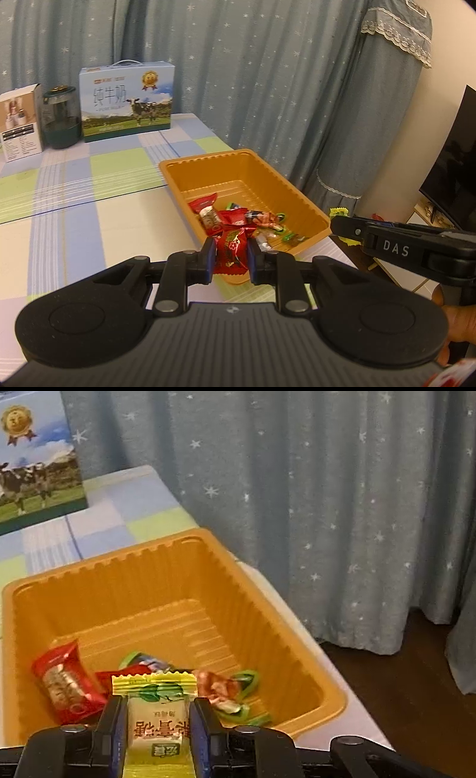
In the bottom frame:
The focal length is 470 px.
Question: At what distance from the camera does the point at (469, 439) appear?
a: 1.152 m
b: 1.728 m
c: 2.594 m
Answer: a

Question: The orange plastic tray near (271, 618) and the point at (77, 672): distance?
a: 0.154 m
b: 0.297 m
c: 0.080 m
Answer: a

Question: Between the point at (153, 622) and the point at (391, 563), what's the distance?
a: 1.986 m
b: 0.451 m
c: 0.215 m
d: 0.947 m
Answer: d

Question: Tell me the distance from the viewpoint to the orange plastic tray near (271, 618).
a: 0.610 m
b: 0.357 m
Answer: b

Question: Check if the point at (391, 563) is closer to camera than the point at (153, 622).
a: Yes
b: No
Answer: b

